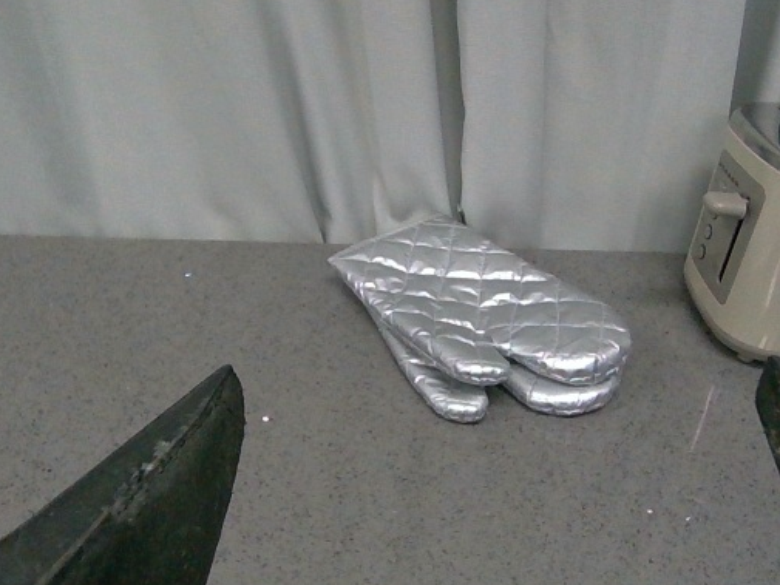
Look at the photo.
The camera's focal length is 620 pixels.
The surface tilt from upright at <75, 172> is 2 degrees.
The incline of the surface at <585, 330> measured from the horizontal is 10 degrees.
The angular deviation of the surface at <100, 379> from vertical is 90 degrees.
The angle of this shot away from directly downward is 55 degrees.
